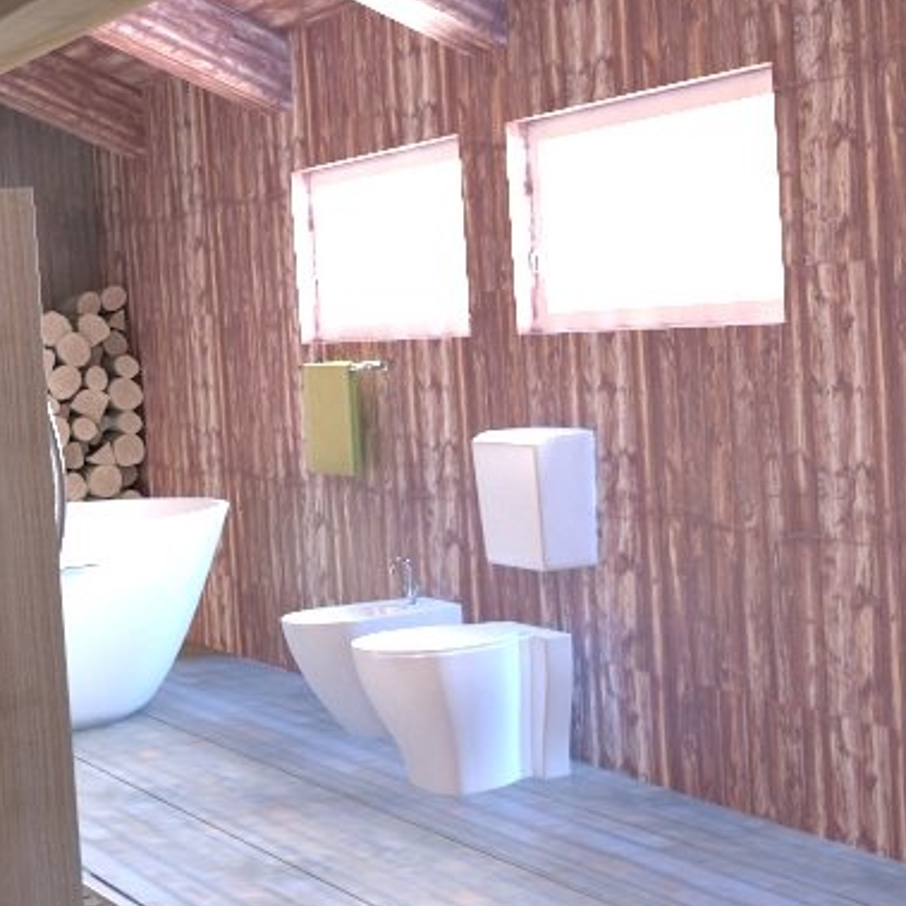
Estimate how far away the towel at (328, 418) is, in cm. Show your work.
Edge pixels: (329, 361), (335, 474)
Real size ≈ 36.6 cm
Size in pixels = √((335 - 329)² + (474 - 361)²) = 113 px
Focal length ≈ 2120 px
Depth = focal length × real size / size in pixels = 2120 × 36.6 / 113 = 686.7 cm
